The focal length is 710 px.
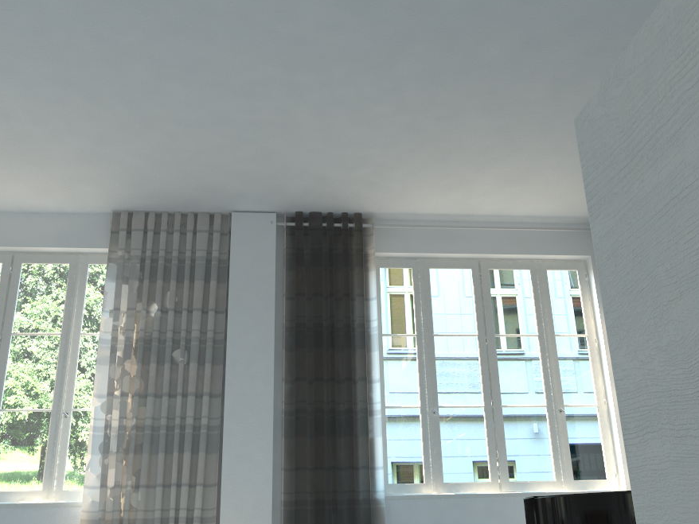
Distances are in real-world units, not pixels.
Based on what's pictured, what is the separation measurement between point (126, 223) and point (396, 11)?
3172 millimetres

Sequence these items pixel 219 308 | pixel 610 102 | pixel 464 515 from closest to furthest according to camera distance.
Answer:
pixel 610 102 < pixel 464 515 < pixel 219 308

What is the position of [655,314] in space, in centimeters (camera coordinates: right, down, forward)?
(20, 3, 46)

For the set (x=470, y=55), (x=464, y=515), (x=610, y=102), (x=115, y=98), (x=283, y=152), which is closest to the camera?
(x=610, y=102)

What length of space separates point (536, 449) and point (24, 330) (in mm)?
4240

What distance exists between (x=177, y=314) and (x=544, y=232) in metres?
3.27

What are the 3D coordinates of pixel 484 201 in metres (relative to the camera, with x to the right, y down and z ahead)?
(1.13, -0.51, 5.92)

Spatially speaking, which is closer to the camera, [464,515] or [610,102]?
[610,102]

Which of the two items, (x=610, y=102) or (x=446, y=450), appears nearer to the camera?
(x=610, y=102)

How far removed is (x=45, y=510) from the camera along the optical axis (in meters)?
5.12

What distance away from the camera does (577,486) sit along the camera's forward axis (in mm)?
5655

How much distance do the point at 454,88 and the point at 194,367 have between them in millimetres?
2872

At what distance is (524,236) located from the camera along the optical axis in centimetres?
629

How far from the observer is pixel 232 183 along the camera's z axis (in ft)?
18.0

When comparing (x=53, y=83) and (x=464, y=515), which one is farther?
(x=464, y=515)

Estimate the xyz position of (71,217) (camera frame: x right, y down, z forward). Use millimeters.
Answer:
(-2334, -374, 5929)

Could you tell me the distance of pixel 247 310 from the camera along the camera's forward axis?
5.67 metres

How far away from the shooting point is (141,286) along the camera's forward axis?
226 inches

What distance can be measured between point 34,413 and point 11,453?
323 mm

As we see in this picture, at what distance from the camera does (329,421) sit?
543cm

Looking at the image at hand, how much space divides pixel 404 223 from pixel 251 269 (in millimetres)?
1411

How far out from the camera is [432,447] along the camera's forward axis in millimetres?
5641

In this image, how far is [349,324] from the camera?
5705 mm
